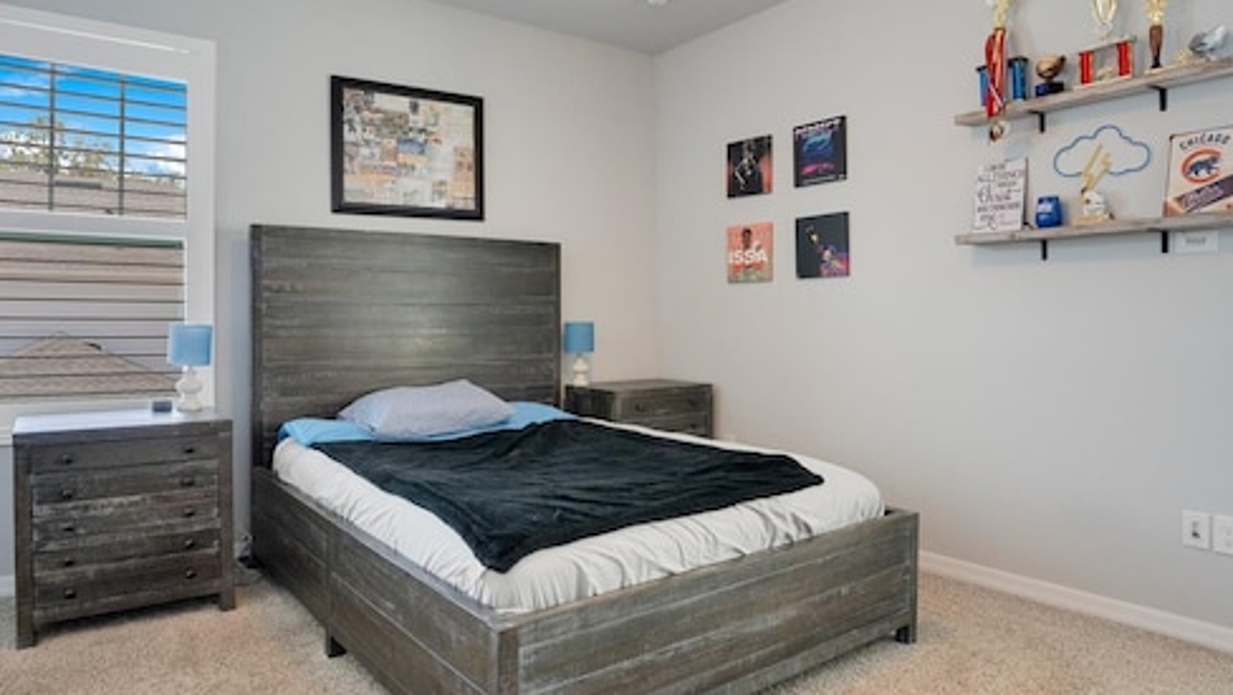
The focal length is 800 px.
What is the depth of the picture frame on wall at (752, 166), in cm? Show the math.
Edge pixels: (750, 137), (749, 197)
Actual size ≈ 31.9 cm
Apparent size = √((750 − 749)² + (197 − 137)²) = 60 px
Depth = focal length × actual size ÷ apparent size = 800 × 31.9 ÷ 60 = 425.3 cm
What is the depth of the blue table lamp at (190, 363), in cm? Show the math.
Edge pixels: (190, 322), (186, 411)
Actual size ≈ 35.2 cm
Apparent size = √((190 − 186)² + (411 − 322)²) = 89 px
Depth = focal length × actual size ÷ apparent size = 800 × 35.2 ÷ 89 = 316.4 cm
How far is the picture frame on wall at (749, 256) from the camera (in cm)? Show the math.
Edge pixels: (749, 223), (749, 283)
Actual size ≈ 32.2 cm
Apparent size = 283 − 223 = 60 px
Depth = focal length × actual size ÷ apparent size = 800 × 32.2 ÷ 60 = 429.3 cm
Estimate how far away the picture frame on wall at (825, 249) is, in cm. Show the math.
Edge pixels: (822, 214), (822, 279)
Actual size ≈ 31.7 cm
Apparent size = 279 − 214 = 65 px
Depth = focal length × actual size ÷ apparent size = 800 × 31.7 ÷ 65 = 390.2 cm
